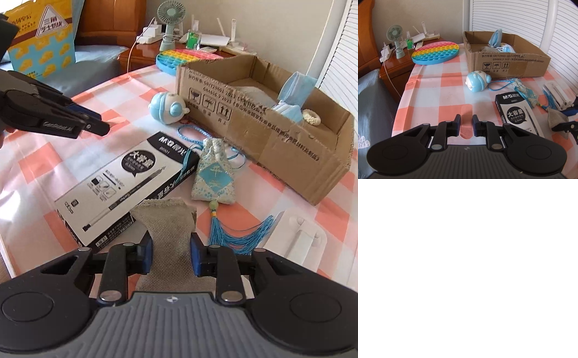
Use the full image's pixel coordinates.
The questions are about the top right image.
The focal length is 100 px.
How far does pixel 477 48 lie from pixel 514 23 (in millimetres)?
387

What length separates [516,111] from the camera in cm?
16.9

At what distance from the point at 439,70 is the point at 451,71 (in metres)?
0.038

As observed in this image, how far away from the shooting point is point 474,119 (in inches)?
5.05

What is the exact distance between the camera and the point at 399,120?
175 mm

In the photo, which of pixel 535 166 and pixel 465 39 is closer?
pixel 535 166

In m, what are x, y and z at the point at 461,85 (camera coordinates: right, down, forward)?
(-0.011, -0.018, 0.250)

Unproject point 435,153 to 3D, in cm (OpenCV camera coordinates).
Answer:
(-1.8, 3.6, 5.2)

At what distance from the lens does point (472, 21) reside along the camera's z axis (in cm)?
82.2

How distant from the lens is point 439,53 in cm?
35.2

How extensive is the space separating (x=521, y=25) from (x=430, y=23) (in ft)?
2.382

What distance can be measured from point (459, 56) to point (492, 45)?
0.462 feet

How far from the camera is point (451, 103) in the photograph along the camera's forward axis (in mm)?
211

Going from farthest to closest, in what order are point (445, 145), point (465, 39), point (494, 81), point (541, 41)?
1. point (541, 41)
2. point (465, 39)
3. point (494, 81)
4. point (445, 145)

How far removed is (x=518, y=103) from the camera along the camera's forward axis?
180mm

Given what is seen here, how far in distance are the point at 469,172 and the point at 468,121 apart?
118mm

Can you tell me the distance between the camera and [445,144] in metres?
0.065

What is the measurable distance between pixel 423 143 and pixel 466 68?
26.0cm

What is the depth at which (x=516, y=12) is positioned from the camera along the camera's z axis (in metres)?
0.429

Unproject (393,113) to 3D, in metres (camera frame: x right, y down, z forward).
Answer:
(-0.427, 0.124, 0.483)

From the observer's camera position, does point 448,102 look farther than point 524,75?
No

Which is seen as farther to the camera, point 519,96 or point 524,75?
point 524,75

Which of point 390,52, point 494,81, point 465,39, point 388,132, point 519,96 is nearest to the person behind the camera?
point 519,96
